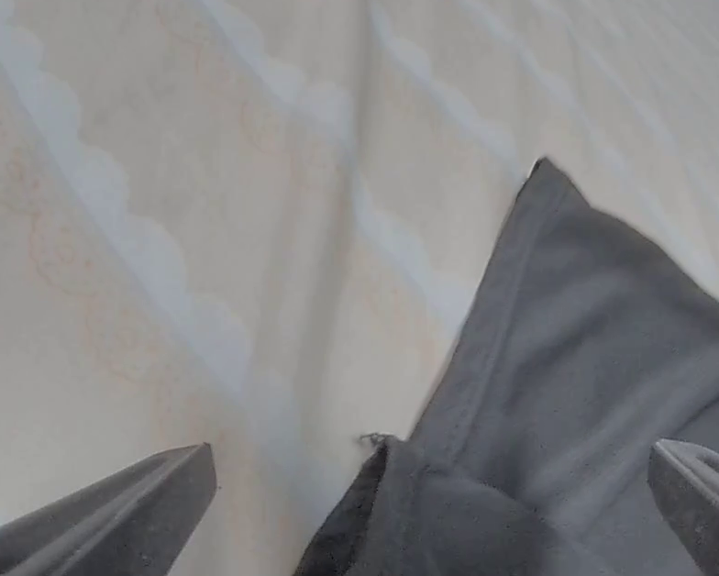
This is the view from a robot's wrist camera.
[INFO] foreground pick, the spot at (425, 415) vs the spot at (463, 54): spot at (425, 415)
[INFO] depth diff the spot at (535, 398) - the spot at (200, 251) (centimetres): 2.2
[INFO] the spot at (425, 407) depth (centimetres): 14.7
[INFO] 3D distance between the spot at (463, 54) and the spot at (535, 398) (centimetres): 17.0
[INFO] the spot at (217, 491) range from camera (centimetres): 11.7
